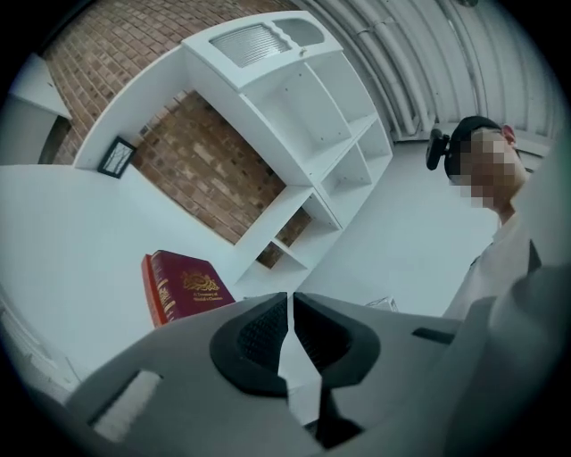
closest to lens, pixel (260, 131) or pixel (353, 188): pixel (260, 131)
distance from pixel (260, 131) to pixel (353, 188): 0.601m
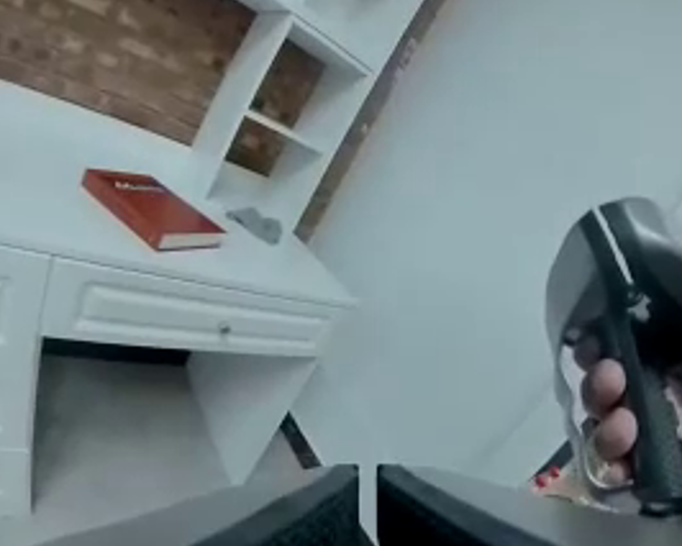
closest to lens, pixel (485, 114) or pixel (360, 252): pixel (485, 114)
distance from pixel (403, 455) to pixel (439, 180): 0.855m
